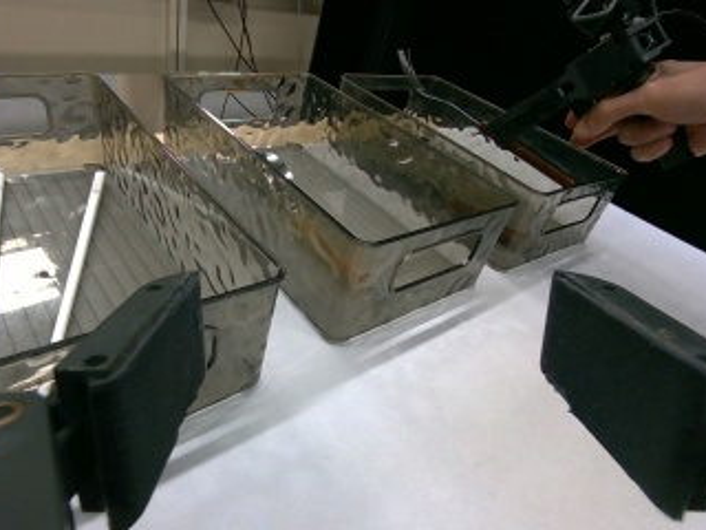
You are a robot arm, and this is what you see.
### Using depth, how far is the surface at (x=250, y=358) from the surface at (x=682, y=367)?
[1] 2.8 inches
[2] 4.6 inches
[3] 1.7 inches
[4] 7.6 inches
4

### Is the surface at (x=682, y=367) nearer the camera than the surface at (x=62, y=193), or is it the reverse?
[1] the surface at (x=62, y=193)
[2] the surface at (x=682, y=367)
2

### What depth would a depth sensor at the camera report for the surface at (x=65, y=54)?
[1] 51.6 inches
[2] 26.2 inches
1

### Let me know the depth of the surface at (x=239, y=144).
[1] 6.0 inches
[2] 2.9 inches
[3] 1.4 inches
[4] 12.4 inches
4

